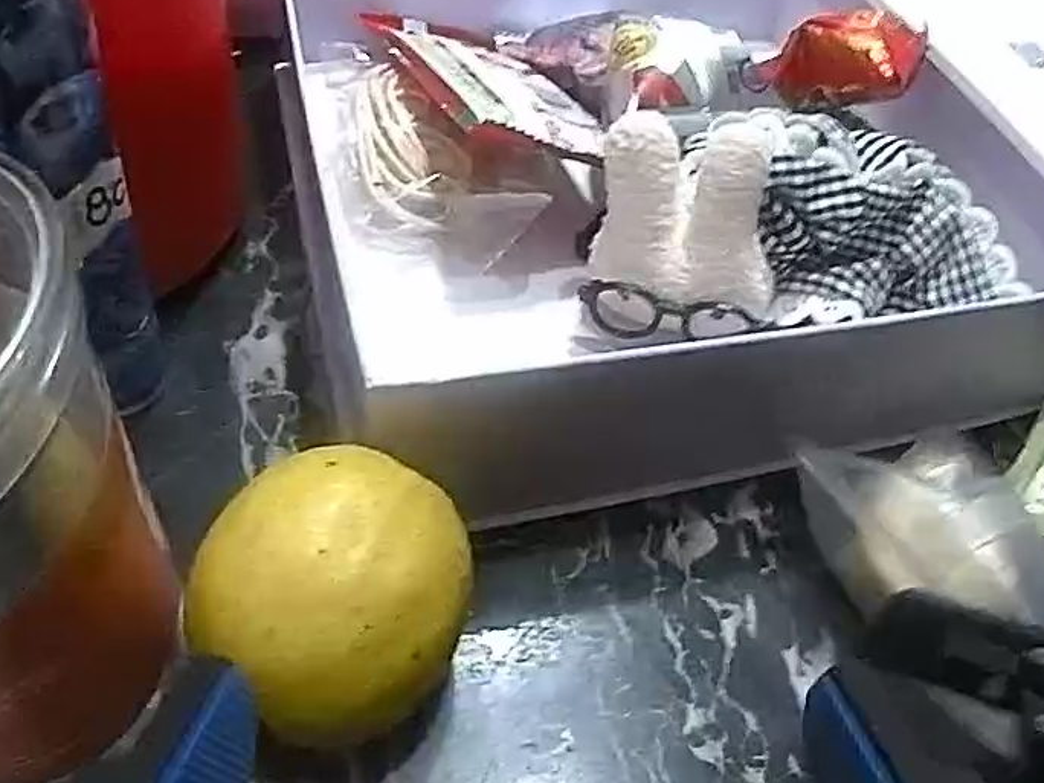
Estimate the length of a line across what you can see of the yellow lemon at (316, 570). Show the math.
Actual size ≈ 5.1 cm
Opposite edges: (239, 493), (432, 686)
Size in pixels = √((432 - 239)² + (686 - 493)²) = 273 px
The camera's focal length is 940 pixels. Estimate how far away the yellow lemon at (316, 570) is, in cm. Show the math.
Depth = focal length · actual size / size in pixels = 940 · 5.1 / 273 = 17.6 cm
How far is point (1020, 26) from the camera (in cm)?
31.4
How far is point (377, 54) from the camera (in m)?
0.319
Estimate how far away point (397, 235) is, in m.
0.285
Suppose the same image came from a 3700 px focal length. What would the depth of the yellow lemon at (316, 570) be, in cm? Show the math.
Depth = focal length · actual size / size in pixels = 3700 · 5.1 / 273 = 69.1 cm
